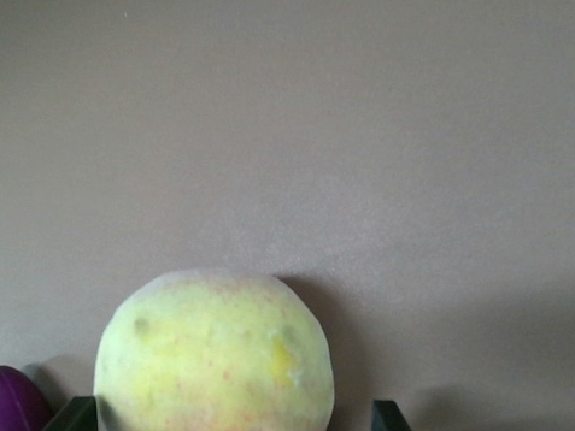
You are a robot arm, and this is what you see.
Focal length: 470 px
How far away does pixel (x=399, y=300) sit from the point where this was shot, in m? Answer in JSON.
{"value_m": 0.181}
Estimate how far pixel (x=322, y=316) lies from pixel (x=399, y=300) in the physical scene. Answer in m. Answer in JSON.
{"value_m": 0.032}
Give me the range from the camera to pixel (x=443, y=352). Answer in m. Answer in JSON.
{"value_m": 0.172}
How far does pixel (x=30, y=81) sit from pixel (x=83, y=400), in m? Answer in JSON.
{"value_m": 0.205}
